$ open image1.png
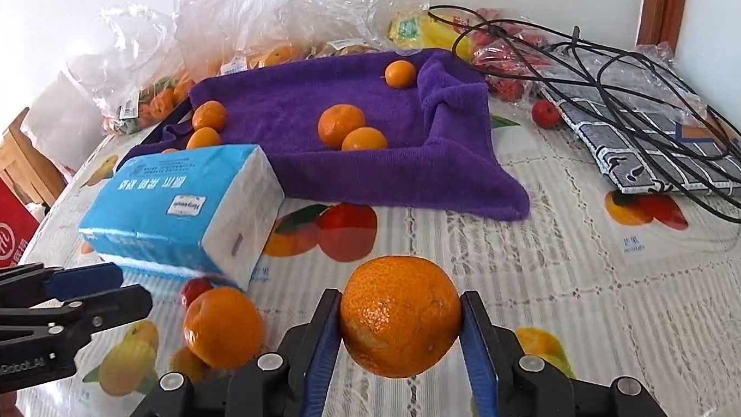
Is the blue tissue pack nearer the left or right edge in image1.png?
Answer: left
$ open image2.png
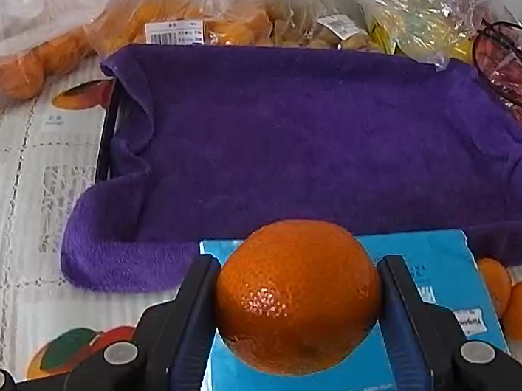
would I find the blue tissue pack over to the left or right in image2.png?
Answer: right
